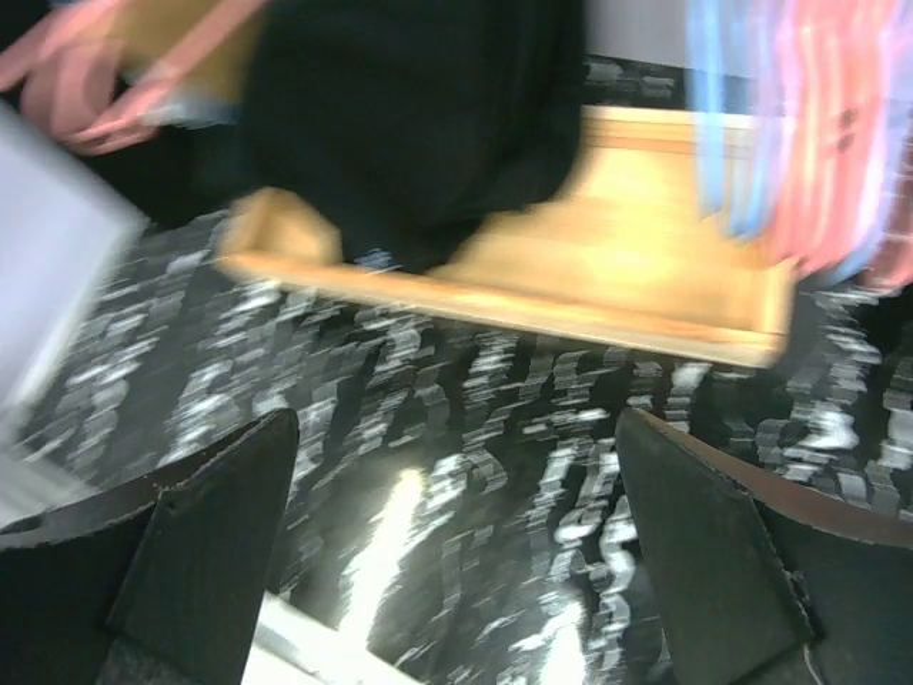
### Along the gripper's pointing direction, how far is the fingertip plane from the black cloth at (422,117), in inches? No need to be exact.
About 10 inches.

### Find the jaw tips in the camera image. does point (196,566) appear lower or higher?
Lower.

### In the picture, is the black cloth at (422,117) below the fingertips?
Nope.

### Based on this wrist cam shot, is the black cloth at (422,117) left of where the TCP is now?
Yep.

